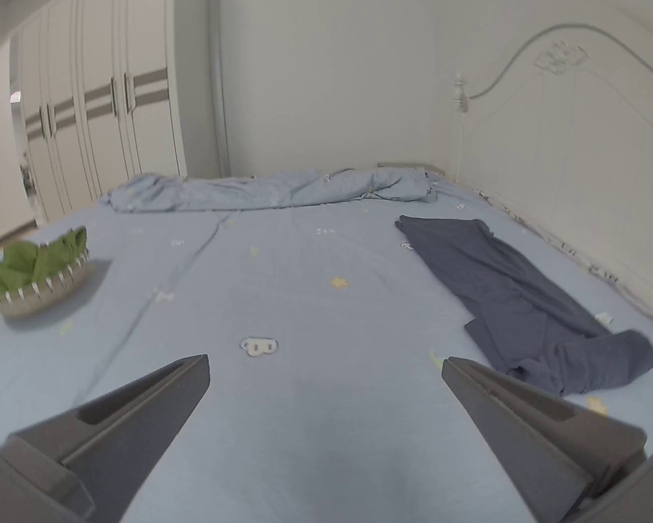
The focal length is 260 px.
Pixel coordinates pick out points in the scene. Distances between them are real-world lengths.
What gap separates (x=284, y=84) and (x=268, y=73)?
0.145 metres

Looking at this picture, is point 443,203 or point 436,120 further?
point 436,120

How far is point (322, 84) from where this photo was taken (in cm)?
154.2

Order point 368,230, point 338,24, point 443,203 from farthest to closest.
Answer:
1. point 338,24
2. point 443,203
3. point 368,230

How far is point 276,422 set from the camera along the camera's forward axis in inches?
9.57

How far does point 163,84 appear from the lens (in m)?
1.078

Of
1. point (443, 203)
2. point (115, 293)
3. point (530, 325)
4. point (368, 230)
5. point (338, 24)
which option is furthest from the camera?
point (338, 24)

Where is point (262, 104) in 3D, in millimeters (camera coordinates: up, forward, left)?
(1113, 1604, 460)

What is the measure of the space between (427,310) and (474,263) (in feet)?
0.686

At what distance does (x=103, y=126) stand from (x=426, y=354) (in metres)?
2.000

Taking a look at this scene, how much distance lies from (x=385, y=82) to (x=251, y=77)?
962mm

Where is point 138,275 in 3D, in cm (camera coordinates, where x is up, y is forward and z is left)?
(-3.7, 47.3, 40.0)

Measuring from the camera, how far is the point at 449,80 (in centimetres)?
124.2

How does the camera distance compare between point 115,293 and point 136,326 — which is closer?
point 136,326

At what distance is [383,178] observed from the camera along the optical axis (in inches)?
38.83

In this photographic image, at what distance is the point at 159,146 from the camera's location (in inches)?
49.60

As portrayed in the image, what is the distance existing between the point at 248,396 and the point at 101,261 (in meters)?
0.559

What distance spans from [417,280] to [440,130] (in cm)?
153.4

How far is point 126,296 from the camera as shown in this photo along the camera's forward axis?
40.8 cm

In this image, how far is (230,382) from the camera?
283 mm

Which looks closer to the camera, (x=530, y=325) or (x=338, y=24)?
(x=530, y=325)

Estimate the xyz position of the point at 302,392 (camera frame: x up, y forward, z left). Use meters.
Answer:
(-0.149, 0.276, 0.027)

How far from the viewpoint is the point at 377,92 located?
1.573 metres
